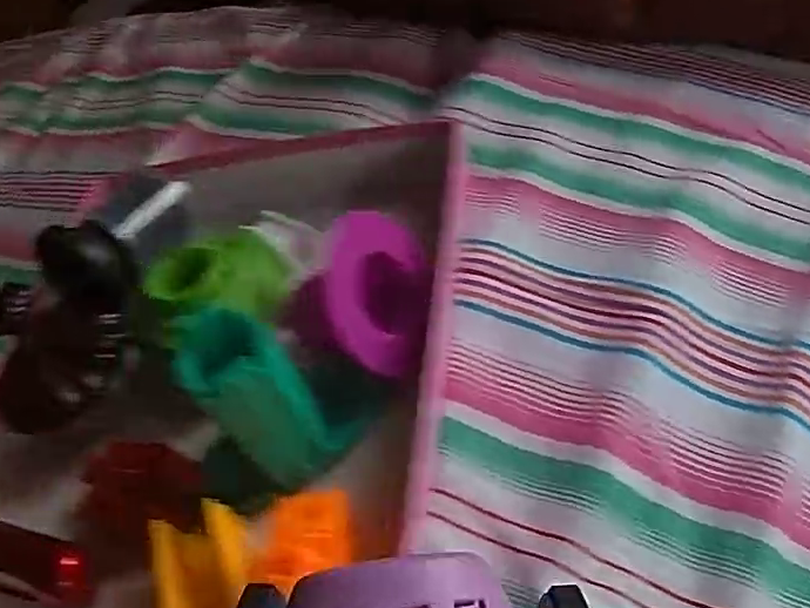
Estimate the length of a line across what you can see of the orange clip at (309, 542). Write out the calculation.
Physical size ≈ 2.5 cm
Opposite edges: (264, 546), (352, 539)
Apparent size = √((352 - 264)² + (546 - 539)²) = 88 px
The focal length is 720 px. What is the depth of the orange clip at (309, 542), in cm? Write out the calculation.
Depth = focal length × physical size / apparent size = 720 × 2.5 / 88 = 20.5 cm
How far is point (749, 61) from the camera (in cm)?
32.7
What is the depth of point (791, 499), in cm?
20.4
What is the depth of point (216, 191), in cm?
32.6
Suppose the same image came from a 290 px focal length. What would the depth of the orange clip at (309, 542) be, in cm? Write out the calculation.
Depth = focal length × physical size / apparent size = 290 × 2.5 / 88 = 8.2 cm
